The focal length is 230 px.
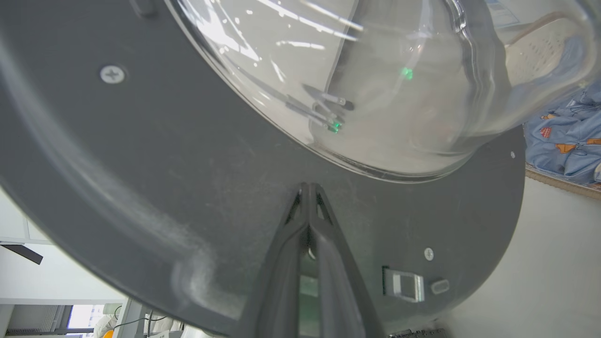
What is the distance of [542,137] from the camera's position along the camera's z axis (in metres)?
0.438

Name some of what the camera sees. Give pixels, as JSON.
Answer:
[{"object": "small metal latch", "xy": [404, 287]}]
